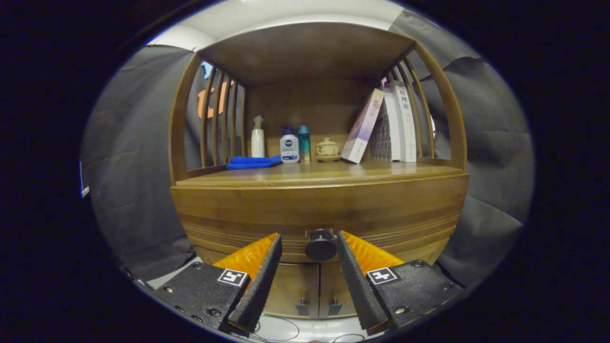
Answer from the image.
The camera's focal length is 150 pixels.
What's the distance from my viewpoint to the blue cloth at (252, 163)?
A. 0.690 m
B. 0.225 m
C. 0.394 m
C
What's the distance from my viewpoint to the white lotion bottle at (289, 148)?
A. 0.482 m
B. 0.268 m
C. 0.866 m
A
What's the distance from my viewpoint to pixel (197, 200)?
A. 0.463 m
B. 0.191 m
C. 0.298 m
B
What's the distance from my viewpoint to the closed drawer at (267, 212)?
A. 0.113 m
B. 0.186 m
B
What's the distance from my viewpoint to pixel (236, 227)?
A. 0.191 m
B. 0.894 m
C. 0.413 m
A
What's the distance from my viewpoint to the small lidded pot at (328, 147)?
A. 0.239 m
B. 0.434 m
B
